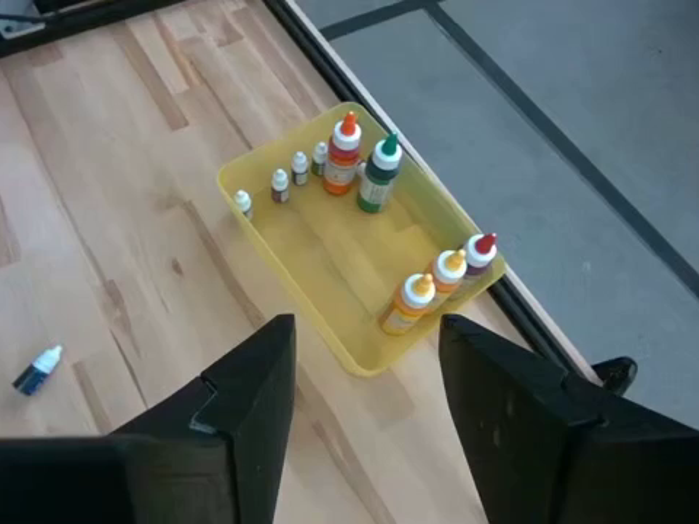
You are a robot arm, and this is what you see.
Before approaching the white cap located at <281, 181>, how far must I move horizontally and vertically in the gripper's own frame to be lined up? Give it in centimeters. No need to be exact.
left 6 centimeters and down 5 centimeters
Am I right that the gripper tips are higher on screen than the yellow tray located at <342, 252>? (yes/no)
no
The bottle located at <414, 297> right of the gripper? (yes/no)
yes
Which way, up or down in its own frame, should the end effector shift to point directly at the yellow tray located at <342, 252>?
down
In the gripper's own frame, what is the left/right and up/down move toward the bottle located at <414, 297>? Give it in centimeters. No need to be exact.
right 6 centimeters and down 12 centimeters
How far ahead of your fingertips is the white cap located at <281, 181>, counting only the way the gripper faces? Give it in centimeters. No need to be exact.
41 centimeters
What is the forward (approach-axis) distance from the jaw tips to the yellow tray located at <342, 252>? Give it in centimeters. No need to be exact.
40 centimeters
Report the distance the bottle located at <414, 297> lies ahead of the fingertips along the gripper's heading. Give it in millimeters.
271 millimeters
